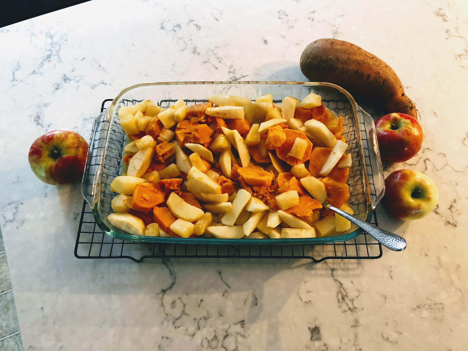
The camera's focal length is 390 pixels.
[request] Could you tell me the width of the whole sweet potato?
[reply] Something like 6.5 cm.
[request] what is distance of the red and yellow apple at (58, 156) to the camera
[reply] I'd estimate 53.9 cm.
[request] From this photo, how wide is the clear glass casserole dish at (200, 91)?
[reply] Looks like 21.4 cm.
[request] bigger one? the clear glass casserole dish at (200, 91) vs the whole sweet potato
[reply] Larger one: the clear glass casserole dish.
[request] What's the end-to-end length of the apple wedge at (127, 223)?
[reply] Probably 4.6 cm.
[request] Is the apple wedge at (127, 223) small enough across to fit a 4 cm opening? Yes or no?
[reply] Yes
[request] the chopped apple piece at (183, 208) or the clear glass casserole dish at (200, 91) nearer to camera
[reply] The chopped apple piece.
